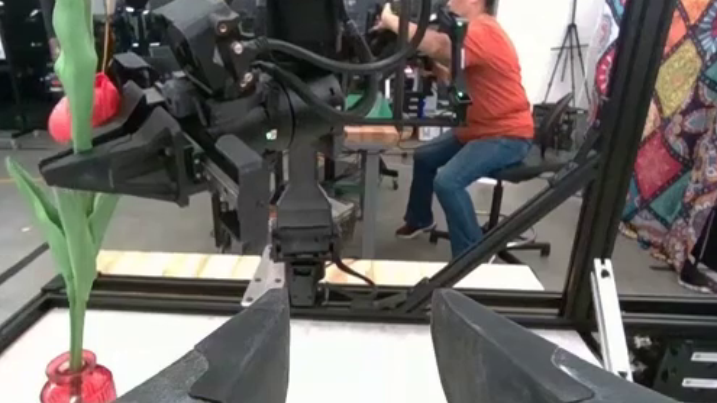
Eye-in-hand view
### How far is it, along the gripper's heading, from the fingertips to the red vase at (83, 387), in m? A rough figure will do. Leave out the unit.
0.19

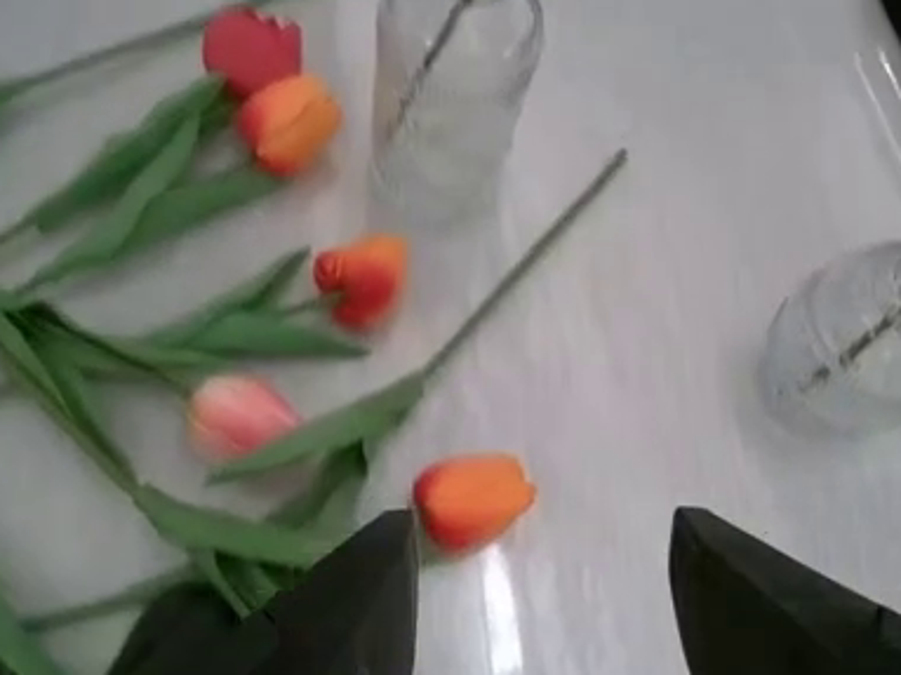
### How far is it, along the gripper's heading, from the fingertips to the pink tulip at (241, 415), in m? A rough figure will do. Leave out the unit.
0.16

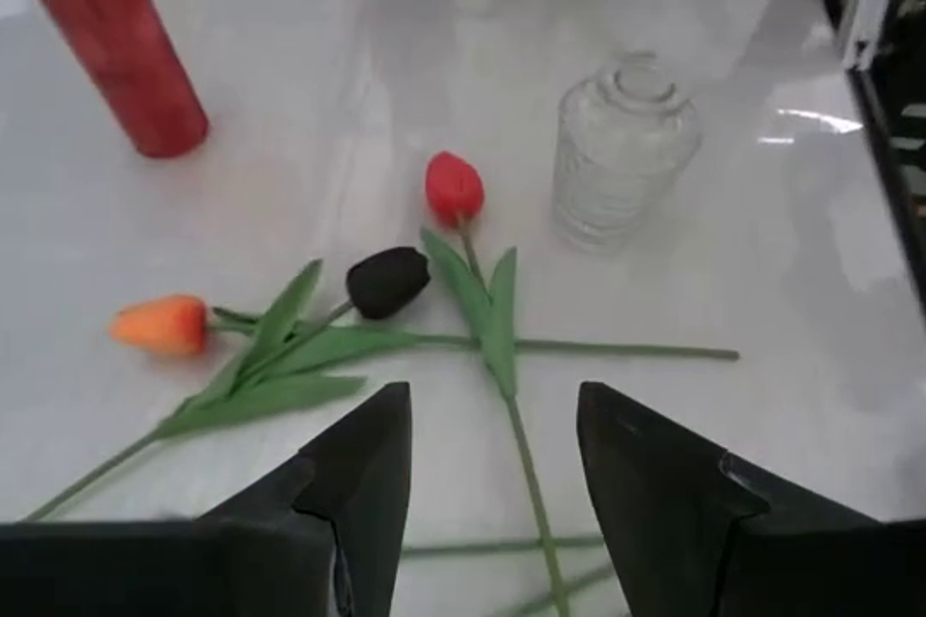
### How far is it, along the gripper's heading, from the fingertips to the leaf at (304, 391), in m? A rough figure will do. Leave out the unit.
0.15

